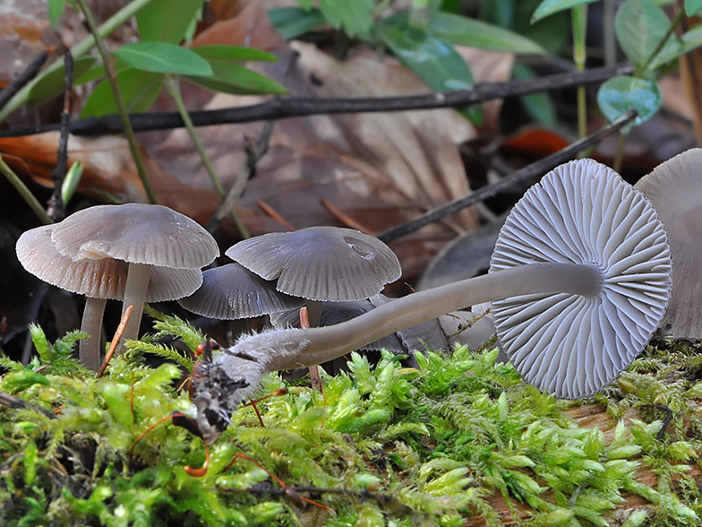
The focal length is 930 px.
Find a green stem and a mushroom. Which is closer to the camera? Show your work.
Green stem: at (201, 148), depth ~ 15.7 cm
Mushroom: at (542, 281), depth ~ 11.2 cm
Comparison: 11.2 < 15.7
Answer: mushroom
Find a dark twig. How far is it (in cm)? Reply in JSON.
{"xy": [507, 181], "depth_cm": 15.8}
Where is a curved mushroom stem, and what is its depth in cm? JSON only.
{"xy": [415, 314], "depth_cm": 10.6}
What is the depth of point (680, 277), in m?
0.114
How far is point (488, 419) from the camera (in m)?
0.101
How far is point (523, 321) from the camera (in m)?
0.121
